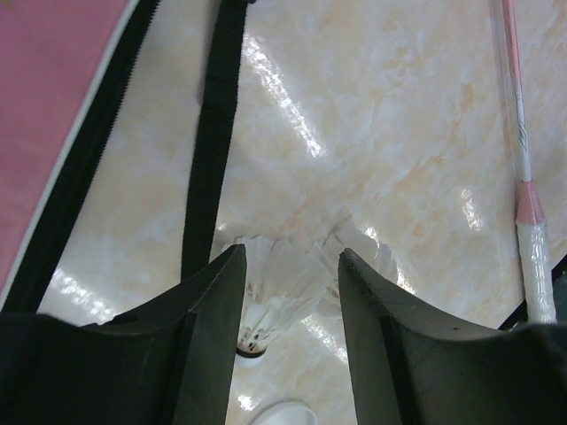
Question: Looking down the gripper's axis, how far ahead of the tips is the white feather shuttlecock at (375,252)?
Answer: 0.06 meters

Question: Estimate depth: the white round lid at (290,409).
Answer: 0.29 meters

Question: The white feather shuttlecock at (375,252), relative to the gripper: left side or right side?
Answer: Right

